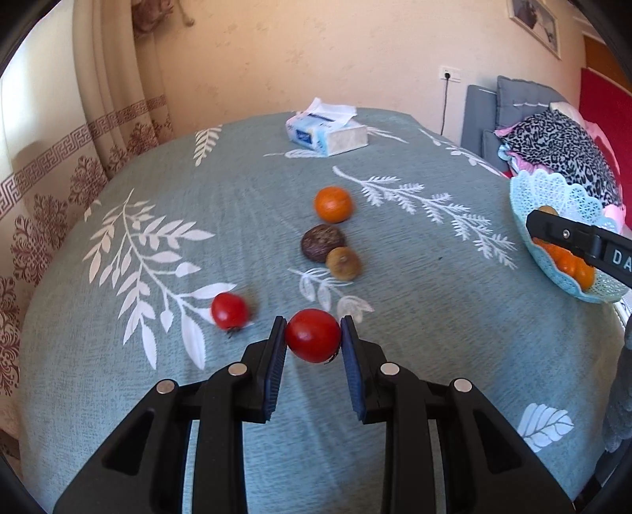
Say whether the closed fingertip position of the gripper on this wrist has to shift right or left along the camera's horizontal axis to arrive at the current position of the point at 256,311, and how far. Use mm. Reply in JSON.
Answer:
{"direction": "left", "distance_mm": 44}

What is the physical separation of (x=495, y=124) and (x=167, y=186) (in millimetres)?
1784

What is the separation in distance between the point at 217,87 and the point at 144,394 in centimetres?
117.4

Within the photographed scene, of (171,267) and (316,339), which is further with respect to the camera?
(171,267)

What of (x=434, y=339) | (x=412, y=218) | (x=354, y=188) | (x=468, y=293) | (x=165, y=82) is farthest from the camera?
(x=165, y=82)

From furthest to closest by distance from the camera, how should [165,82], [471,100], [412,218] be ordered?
1. [471,100]
2. [165,82]
3. [412,218]

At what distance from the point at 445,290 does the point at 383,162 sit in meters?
0.24

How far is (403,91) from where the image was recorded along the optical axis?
1032mm

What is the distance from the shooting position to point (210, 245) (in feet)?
0.79

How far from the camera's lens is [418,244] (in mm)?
224

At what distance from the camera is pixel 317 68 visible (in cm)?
88.5

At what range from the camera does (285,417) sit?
12.5 centimetres

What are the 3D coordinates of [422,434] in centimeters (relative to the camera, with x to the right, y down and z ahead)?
(2.8, 4.4, 4.5)

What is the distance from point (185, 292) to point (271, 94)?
1090 mm

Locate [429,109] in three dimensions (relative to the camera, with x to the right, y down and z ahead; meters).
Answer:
(0.692, -0.902, 1.125)

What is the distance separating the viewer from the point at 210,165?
37.8 centimetres

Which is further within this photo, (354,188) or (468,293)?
(354,188)

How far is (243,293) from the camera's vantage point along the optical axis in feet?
0.65

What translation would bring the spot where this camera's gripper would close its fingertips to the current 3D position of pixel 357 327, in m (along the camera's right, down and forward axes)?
(0.032, 0.013, 0.040)

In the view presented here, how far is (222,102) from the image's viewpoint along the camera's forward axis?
0.89m

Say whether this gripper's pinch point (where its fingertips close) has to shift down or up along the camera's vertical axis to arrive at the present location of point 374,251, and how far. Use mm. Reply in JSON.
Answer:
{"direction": "up", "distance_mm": 44}

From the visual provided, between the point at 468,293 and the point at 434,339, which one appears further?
the point at 468,293

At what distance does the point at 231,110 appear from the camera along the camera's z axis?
3.057 feet

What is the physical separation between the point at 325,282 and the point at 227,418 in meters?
0.15

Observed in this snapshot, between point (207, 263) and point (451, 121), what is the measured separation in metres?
1.65

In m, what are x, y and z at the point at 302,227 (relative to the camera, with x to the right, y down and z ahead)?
(-0.012, -0.035, 0.251)

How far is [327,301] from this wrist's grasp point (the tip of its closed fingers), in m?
0.06
